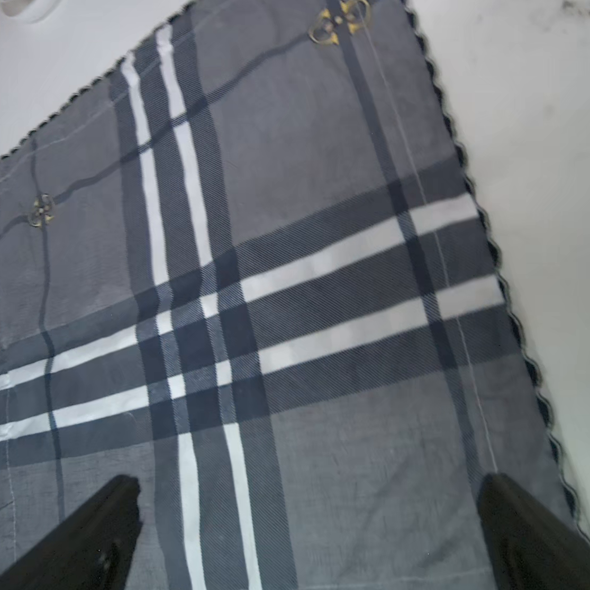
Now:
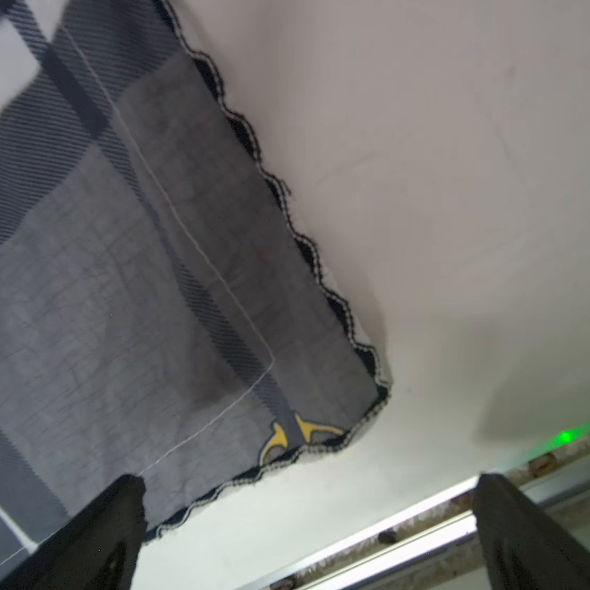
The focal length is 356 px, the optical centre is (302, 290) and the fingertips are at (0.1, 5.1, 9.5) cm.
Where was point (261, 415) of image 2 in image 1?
out of view
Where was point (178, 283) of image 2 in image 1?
[468, 473]
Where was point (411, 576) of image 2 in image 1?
out of view
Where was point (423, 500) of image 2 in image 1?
out of view
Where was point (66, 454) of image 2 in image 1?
[320, 539]
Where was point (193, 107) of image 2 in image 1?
[520, 386]
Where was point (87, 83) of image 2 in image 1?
[455, 345]
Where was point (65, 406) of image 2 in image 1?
[338, 506]
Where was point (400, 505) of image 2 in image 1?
out of view
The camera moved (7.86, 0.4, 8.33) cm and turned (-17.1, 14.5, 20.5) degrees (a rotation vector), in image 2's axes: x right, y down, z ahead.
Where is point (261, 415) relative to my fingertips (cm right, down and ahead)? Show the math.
Same point in image 1: out of view, so can't triangulate
Depth by eye ≈ 11.7 cm
Right of the camera ≈ -1.3 cm
Down from the camera ≈ 3.8 cm
Offset = (right, down, depth) - fingertips = (-1.3, 3.8, 11.7) - (0.1, 5.1, 9.5) = (-1.4, -1.3, 2.2) cm
Is that point where the fingertips would close? no
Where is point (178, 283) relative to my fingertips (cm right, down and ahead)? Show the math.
Same point in image 1: (468, 473)
Lens distortion: small
Corrected for the turn = (468, 473) rotated by (17.1, -14.5, -20.5) degrees = (388, 303)
Disparity in x = 388 - 178 = 210 px
Pixels from centre = 388 - 302 = 86 px
Depth = (focal length × move right - pixels from centre × move ahead) / disparity = (356 × 7.86 - 86 × 8.33) / 210 = (2798.16 - 716.38) / 210 = 2081.78 / 210 = 9.9 cm
Right of the camera = (x - centre x) × depth / focal length = (178 - 302) × 9.9 / 356 = -3.4 cm
Down from the camera = (y - centre y) × depth / focal length = (283 - 290) × 9.9 / 356 = -0.2 cm
Offset = (right, down, depth) - fingertips = (-3.4, -0.2, 9.9) - (0.1, 5.1, 9.5) = (-3.5, -5.3, 0.4) cm
Is that point where the fingertips would close? no
